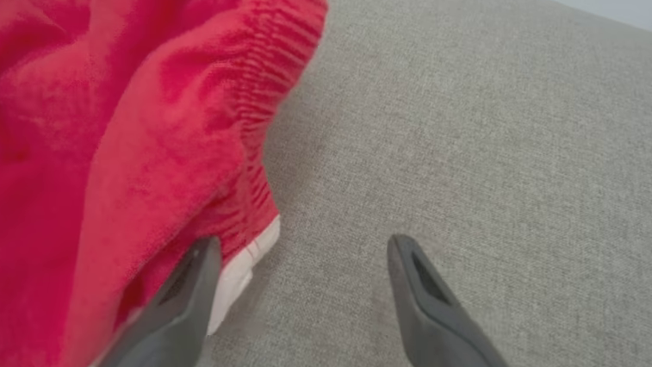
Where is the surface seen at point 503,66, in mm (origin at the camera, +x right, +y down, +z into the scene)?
(92, -60, 227)

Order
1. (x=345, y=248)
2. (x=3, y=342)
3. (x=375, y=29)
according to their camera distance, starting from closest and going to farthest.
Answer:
1. (x=3, y=342)
2. (x=345, y=248)
3. (x=375, y=29)

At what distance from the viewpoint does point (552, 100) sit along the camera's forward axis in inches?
8.36

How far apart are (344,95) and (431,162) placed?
0.170ft

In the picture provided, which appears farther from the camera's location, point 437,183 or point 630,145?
point 630,145

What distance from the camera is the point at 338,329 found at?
131 millimetres

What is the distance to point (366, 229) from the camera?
154 millimetres

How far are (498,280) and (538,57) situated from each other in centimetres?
14.8

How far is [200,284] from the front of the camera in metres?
0.089

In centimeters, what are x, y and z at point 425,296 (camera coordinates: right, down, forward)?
(2.1, 2.4, 8.6)

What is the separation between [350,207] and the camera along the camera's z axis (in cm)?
16.0

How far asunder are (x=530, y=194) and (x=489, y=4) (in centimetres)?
15.4

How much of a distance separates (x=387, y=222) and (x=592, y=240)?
0.079 m

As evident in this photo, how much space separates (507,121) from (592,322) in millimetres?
97

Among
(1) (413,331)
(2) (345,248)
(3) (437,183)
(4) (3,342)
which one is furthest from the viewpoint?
(3) (437,183)

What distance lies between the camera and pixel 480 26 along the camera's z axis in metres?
0.254

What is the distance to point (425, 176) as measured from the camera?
17.2 cm

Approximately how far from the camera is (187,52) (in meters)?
0.104

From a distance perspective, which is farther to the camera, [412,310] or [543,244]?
[543,244]

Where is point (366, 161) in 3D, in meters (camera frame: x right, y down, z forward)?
(0.017, -0.009, 0.175)

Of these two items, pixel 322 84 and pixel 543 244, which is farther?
pixel 322 84

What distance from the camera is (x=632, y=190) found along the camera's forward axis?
17.9 cm

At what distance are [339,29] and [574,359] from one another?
0.611 feet
